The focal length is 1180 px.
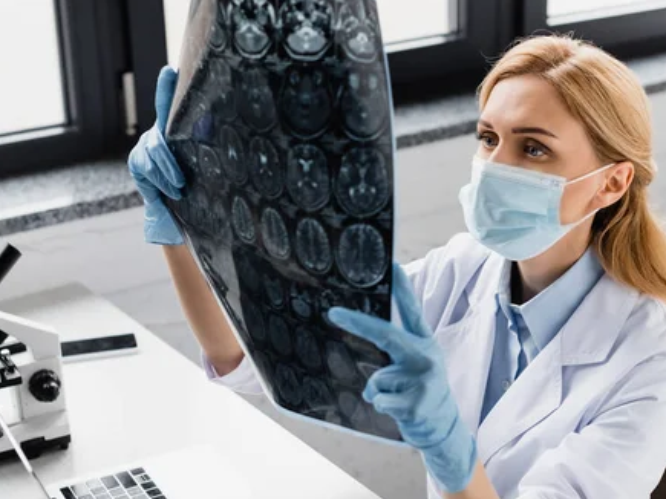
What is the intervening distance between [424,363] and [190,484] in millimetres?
532

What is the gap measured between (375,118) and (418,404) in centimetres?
30

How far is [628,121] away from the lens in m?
1.50

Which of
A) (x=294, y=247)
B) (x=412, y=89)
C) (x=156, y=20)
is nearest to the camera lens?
(x=294, y=247)

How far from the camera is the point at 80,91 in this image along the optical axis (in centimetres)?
229

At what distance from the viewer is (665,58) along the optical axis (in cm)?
298

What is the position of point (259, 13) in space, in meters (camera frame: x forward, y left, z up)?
(0.92, 0.06, 0.18)

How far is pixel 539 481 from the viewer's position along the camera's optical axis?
1.35 metres

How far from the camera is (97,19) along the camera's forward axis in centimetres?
226

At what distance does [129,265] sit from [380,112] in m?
1.36

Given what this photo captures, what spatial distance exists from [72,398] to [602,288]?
77cm

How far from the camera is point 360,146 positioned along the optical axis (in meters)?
0.91

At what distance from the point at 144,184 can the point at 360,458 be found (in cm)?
134

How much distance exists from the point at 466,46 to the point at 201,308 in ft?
4.53

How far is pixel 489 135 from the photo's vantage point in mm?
1505

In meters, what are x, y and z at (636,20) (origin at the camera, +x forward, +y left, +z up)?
(2.98, -0.76, 0.57)

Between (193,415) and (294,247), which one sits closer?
(294,247)

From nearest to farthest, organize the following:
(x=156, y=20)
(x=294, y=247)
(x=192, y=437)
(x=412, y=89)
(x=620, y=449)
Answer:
1. (x=294, y=247)
2. (x=620, y=449)
3. (x=192, y=437)
4. (x=156, y=20)
5. (x=412, y=89)

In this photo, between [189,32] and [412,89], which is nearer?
[189,32]

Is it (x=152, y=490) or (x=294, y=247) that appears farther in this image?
(x=152, y=490)

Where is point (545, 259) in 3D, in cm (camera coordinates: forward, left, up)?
(157, -28, -1)

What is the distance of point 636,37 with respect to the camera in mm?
2988

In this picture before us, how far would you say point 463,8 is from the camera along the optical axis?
273cm
